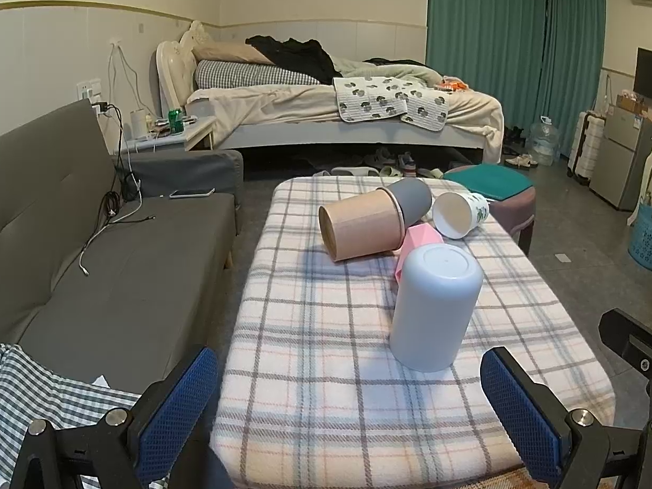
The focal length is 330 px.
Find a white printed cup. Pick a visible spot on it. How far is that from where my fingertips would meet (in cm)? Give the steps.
Where the fingertips would meet: pixel (346, 341), depth: about 13.1 cm
White printed cup: pixel (460, 214), depth: about 46.0 cm
Ahead = object depth - fingertip depth = 46.0 - 13.1 = 32.9 cm
Right of the fingertips: about 16.9 cm
Down from the fingertips: about -9.7 cm
Total distance = sqrt(ahead^2 + right^2 + down^2) = sqrt(32.9^2 + 16.9^2 + (-9.7)^2) = 38.2 cm
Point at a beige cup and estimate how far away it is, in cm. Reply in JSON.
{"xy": [361, 225], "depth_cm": 38.5}
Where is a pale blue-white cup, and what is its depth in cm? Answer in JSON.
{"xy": [433, 306], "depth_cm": 24.2}
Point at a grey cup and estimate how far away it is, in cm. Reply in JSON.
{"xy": [412, 200], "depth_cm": 46.4}
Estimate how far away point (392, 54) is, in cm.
286.4
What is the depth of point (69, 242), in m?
0.709
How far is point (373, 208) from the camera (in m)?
0.391
